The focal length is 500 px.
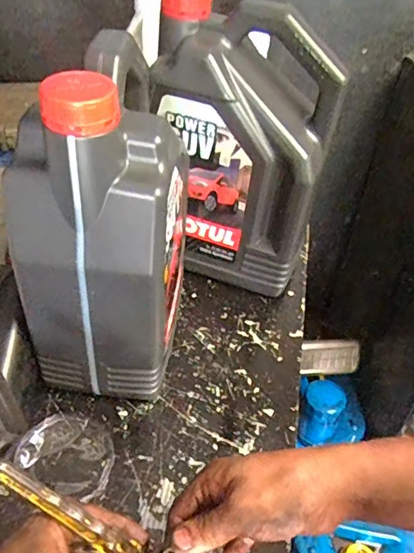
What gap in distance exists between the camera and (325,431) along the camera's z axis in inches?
44.50

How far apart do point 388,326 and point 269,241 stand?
29.00 inches

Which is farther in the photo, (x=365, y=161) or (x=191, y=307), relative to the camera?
(x=365, y=161)

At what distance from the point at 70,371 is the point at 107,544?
215mm

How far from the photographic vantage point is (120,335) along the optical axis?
47.2 cm

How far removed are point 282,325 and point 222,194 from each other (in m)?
0.194

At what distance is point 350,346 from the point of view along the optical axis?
1218 mm

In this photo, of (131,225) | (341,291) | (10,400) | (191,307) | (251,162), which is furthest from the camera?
(341,291)

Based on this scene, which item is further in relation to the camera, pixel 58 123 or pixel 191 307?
pixel 191 307

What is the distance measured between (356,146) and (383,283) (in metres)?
0.340

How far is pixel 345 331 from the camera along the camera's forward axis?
1.327 m

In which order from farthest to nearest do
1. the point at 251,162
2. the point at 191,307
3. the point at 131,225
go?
1. the point at 191,307
2. the point at 251,162
3. the point at 131,225

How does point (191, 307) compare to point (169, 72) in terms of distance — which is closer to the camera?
point (169, 72)

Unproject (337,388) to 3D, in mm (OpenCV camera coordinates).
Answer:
(294, 252, 1119)

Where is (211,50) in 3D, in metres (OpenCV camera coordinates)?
(0.005, -0.237, 0.525)

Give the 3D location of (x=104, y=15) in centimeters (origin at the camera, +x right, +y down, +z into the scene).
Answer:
(-17.6, -44.8, 86.0)

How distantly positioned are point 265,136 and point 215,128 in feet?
0.186

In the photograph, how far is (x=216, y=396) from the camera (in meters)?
0.578

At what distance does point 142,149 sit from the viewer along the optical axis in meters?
0.392

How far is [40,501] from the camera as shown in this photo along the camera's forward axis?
0.316m

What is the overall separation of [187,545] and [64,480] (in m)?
0.200

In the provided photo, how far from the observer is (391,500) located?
0.335 metres

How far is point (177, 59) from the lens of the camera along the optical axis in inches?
20.98
